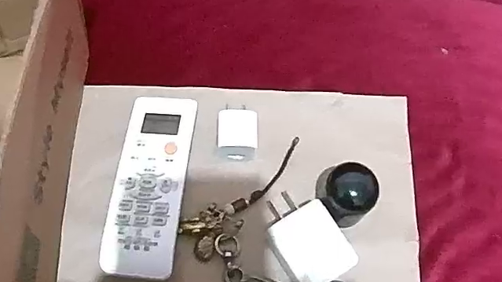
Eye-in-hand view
Seen by the camera, which item is not farther left, the white plug charger or the white remote control? Return JSON. -> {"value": "the white plug charger"}
Would a gripper nudging the white remote control straight to the image's closest side edge push it left or right? Return JSON. -> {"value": "left"}
